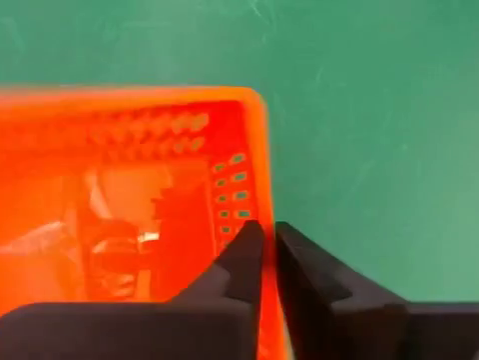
required lateral move for the red-orange basket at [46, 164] ... left
fingertip plane to the red-orange basket (m) ... 0.036
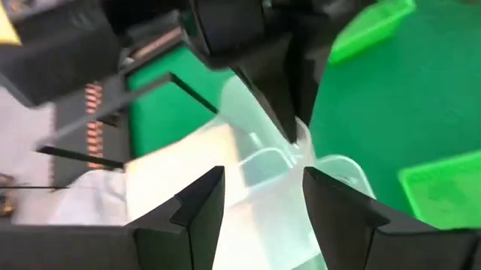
required lateral move for the green basket at [441, 184] ... right
fingertip plane to the green basket at [441, 184] (m) ... 0.142
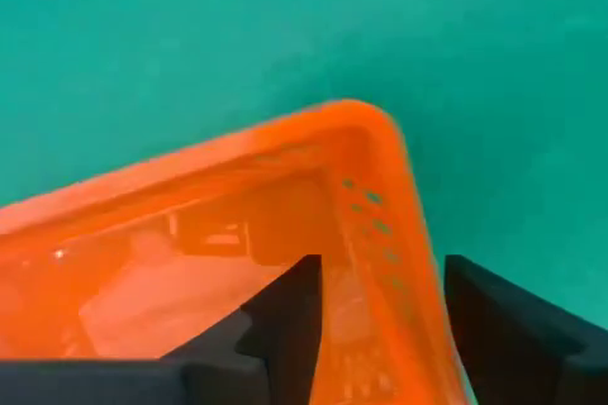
required lateral move for the basket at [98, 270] ... left
fingertip plane to the basket (m) ... 0.016
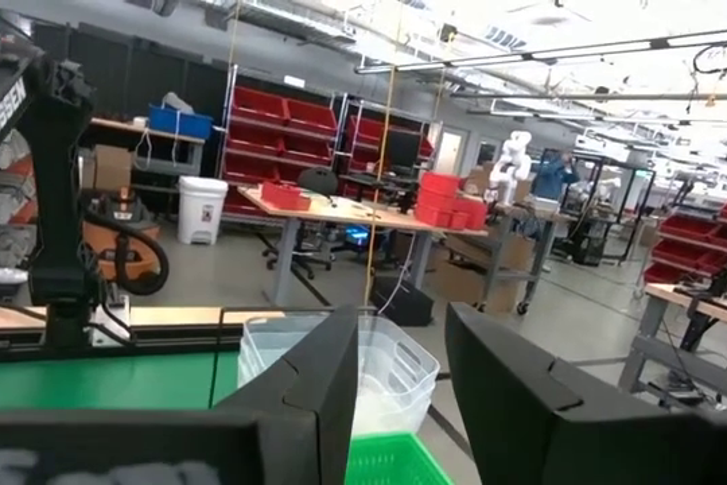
fingertip plane to the green basket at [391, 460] (m) ... 0.222
